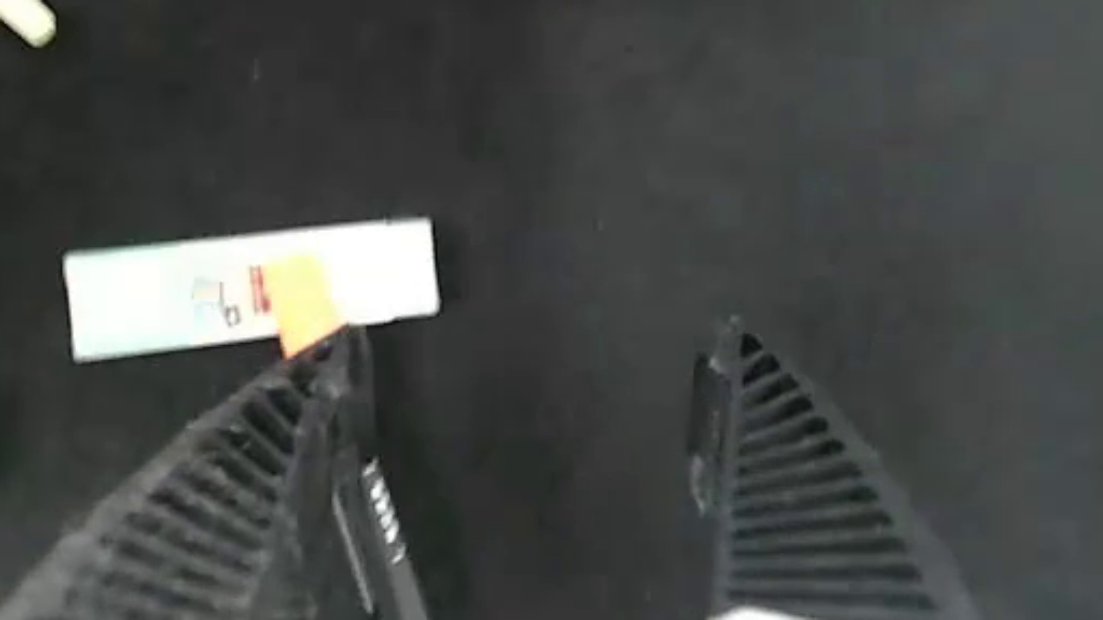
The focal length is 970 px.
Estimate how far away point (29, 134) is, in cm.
16.6
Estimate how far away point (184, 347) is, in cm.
16.6
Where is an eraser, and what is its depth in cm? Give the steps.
Location: (250, 289)
Edge pixels: (68, 307), (437, 270)
Apparent size = √((437 − 68)² + (307 − 270)²) = 371 px
True size ≈ 6.2 cm
Distance = focal length × true size ÷ apparent size = 970 × 6.2 ÷ 371 = 16.2 cm
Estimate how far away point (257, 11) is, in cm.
17.9
